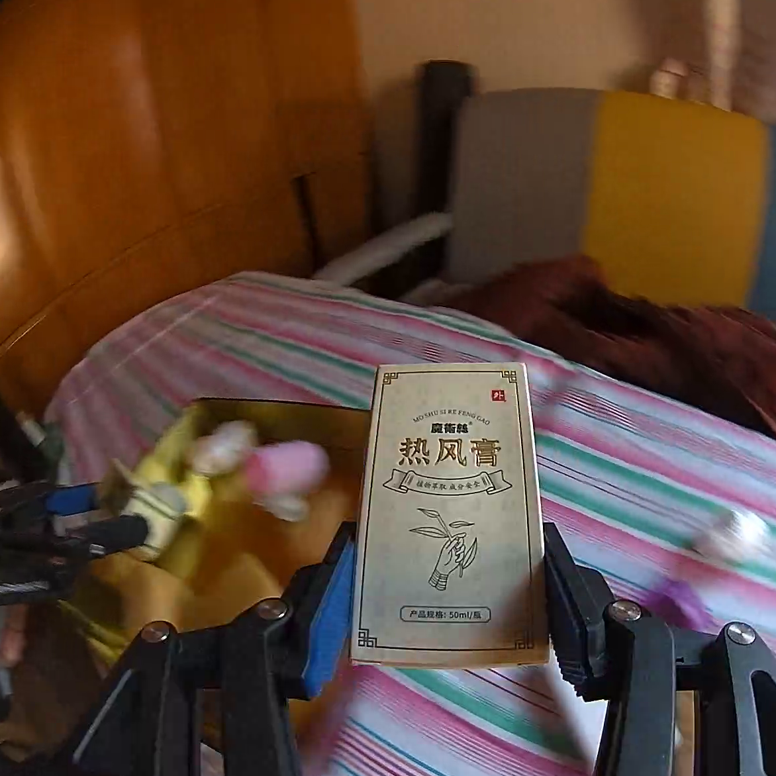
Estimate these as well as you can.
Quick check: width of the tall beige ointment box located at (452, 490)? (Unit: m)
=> 0.051 meters
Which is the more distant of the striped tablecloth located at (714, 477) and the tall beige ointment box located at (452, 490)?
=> The striped tablecloth
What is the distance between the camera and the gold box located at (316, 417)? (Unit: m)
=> 0.359 meters
